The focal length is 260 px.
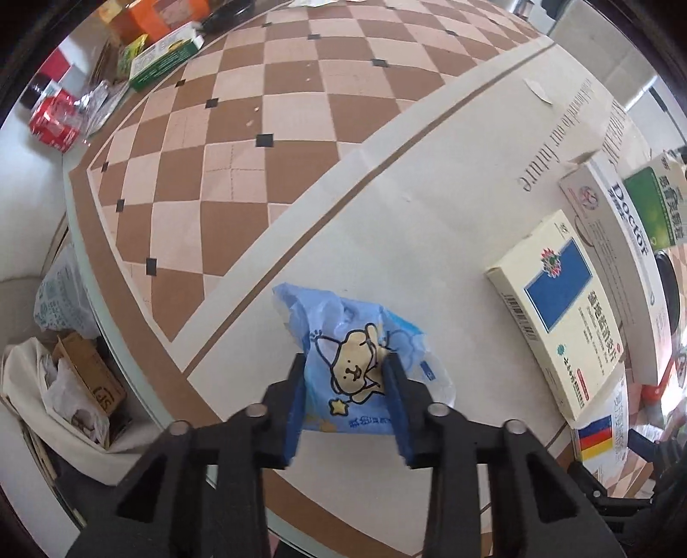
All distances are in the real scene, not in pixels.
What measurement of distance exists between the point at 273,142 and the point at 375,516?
24.6cm

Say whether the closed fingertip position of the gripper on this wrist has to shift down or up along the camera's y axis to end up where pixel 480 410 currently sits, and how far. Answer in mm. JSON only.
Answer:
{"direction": "down", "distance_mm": 32}

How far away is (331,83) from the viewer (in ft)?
0.460

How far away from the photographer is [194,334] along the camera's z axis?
0.135 m

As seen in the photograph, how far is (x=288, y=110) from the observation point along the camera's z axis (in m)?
0.140

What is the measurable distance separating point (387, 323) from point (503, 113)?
173mm

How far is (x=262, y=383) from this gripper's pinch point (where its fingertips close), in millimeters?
48

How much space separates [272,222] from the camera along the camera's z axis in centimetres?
13.6

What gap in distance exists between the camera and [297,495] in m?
0.126

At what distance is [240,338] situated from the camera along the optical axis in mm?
133

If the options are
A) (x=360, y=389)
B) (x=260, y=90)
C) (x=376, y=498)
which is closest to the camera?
(x=360, y=389)

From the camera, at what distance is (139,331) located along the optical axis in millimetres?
139

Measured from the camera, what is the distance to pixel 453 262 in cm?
12.8

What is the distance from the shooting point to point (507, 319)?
0.409 feet

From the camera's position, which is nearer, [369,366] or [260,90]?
[369,366]

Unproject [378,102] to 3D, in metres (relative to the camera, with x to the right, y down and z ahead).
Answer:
(0.021, -0.123, 0.137)

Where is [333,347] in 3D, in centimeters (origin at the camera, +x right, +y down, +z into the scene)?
(-0.5, 2.2, 10.0)

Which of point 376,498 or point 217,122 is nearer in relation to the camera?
point 376,498

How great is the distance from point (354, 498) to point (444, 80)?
0.290 meters

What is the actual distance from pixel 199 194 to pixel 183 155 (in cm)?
4.5

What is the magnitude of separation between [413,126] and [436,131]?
0.048ft

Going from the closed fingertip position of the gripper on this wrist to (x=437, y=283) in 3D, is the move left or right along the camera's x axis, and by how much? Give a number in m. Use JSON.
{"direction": "right", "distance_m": 0.046}

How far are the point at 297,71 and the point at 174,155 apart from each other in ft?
0.367

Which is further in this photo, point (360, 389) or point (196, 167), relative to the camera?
point (196, 167)

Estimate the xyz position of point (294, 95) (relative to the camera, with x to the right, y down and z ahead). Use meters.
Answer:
(-0.036, -0.136, 0.141)

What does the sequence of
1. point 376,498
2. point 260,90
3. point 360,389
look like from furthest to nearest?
point 260,90
point 376,498
point 360,389

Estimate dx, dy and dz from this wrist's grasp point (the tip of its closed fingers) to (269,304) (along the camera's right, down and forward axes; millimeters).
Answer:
(-40, -28, 2)
